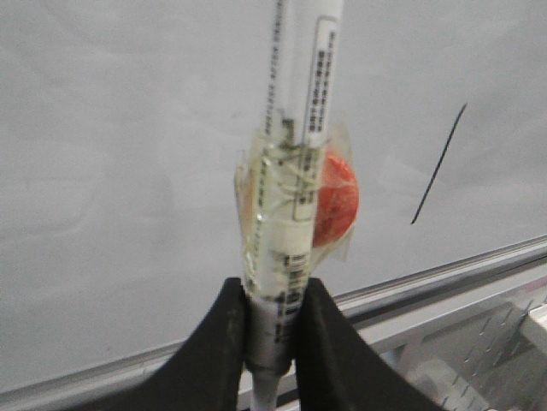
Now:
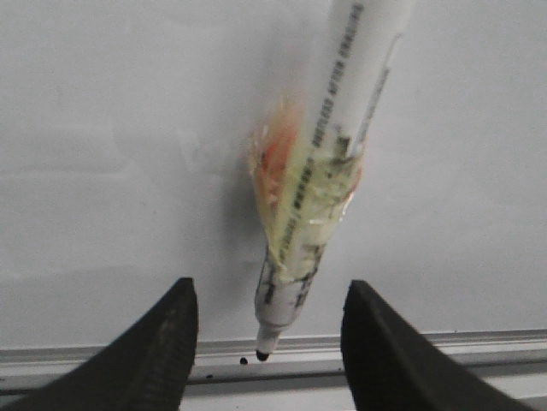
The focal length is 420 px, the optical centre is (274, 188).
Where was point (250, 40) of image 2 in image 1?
[162, 114]
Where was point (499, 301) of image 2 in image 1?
[357, 264]
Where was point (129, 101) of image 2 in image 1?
[73, 168]
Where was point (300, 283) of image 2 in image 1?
moved
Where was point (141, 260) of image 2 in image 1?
[87, 292]
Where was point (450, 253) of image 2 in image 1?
hidden
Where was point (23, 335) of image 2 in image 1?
out of view
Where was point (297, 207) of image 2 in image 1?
moved
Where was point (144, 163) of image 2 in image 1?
[87, 213]
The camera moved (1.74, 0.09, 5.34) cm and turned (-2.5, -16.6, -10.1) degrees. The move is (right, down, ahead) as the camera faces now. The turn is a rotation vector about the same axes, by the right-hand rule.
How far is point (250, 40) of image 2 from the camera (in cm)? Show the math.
In image 1: (162, 114)
Lens distortion: small
Without the rotation = (162, 114) rotated by (2.5, 16.6, 10.1) degrees = (301, 90)
Parallax in x = 301 − 250 = 51 px
Pixels from centre = 301 − 274 = 27 px
Depth = (focal length × move right − pixels from centre × move ahead) ÷ parallax = (420 × 1.74 − 27 × 5.34) ÷ 51 = (730.8 − 144.18) ÷ 51 = 586.62 ÷ 51 = 11.5 cm
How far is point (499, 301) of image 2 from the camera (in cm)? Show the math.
In image 1: (357, 264)
Lens distortion: small
Without the rotation = (357, 264) rotated by (2.5, 16.6, 10.1) degrees = (478, 278)
Parallax in y = 278 − 301 = -23 px
Pixels from centre = 278 − 188 = 90 px
Depth = (focal length × move down − pixels from centre × move ahead) ÷ parallax = (420 × 0.09 − 90 × 5.34) ÷ (-23) = (37.8 − 480.6) ÷ (-23) = -442.8 ÷ (-23) = 19.3 cm
